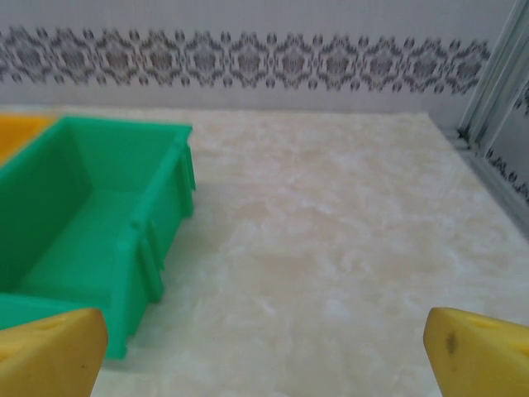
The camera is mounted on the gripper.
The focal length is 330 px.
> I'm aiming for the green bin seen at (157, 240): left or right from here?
left
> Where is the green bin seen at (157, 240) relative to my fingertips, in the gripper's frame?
left 6.9 centimeters; down 4.0 centimeters; forward 10.9 centimeters
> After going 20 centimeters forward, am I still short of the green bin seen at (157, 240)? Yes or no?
no
